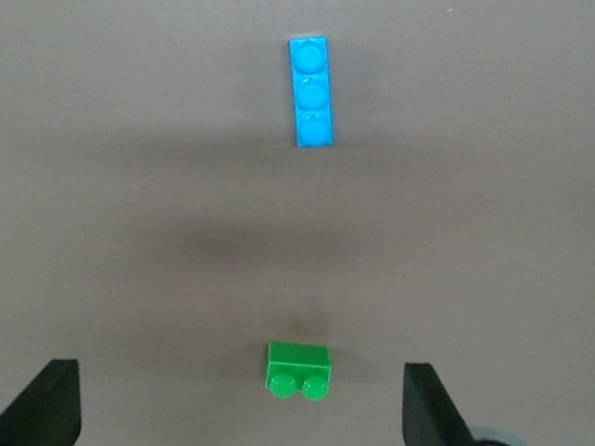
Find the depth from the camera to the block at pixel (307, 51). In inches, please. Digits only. 18.0
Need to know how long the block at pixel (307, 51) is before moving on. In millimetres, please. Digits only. 92
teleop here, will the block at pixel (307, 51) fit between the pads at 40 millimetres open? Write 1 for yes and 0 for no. 1
